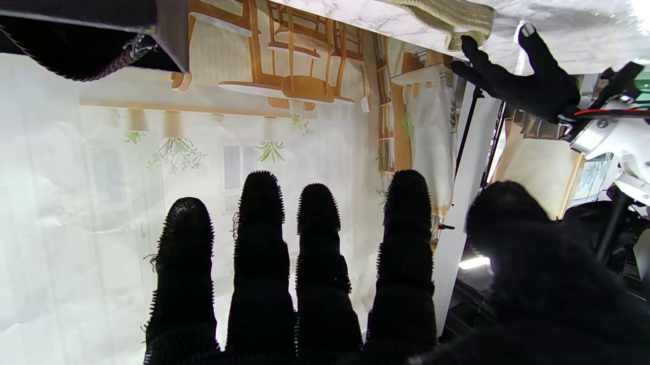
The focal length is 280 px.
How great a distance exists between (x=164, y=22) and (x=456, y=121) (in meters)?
1.496

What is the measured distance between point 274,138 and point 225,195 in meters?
0.176

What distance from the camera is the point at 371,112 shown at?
35.58 inches

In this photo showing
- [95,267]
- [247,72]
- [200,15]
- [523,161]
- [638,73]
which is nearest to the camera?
[638,73]

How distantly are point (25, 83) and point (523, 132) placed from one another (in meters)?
2.826

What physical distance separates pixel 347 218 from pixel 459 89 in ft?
3.144

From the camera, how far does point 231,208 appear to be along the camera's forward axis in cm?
62.4

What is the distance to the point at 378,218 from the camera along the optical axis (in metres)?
1.010

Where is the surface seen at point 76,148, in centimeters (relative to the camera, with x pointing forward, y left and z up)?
(44.0, 38.7, 6.0)

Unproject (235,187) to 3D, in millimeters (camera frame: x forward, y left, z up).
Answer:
(622, 186, -3)

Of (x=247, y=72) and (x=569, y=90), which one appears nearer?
(x=569, y=90)

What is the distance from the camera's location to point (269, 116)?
0.650m

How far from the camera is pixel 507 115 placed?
200.5cm

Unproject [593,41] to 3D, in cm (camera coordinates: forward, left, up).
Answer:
(47.0, -47.7, 25.1)

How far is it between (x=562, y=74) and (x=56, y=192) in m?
0.765

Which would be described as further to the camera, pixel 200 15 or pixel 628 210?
pixel 628 210

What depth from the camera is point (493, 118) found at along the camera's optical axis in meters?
1.830

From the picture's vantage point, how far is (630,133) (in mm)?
322

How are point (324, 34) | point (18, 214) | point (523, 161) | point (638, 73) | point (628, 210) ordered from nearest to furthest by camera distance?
1. point (638, 73)
2. point (18, 214)
3. point (324, 34)
4. point (628, 210)
5. point (523, 161)

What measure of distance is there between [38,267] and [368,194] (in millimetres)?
810

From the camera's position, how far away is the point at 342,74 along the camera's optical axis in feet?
2.600

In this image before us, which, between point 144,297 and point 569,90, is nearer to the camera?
point 569,90

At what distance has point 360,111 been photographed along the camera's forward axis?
2.840ft
